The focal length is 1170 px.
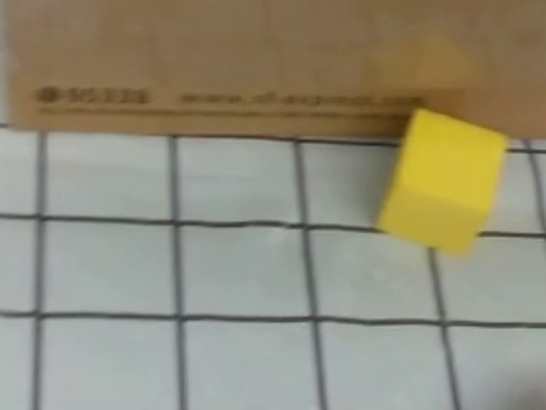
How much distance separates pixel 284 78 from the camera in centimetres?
42.6

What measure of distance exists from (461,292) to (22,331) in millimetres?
160

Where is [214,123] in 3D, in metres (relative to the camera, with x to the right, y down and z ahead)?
(-0.022, -0.031, 0.447)

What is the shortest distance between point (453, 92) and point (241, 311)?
11.5 centimetres

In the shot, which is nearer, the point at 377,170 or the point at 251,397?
the point at 251,397

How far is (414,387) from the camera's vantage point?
1.342 feet

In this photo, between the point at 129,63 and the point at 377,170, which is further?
the point at 377,170

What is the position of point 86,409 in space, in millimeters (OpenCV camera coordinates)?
(-62, 67, 386)

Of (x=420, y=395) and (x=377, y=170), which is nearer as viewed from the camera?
(x=420, y=395)

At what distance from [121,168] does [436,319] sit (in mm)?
130

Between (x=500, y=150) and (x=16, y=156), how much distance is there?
177mm

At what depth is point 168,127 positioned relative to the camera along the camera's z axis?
1.468 feet

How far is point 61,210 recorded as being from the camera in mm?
428

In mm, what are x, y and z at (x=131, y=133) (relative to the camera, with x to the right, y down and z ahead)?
(-53, -27, 448)

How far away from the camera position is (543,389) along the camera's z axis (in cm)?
41.6

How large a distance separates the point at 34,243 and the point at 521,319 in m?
0.180

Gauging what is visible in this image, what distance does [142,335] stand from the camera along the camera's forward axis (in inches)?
15.93

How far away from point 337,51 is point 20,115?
118mm

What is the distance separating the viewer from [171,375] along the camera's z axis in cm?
39.7

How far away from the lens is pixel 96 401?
1.273 ft

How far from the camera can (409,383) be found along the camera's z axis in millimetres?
410
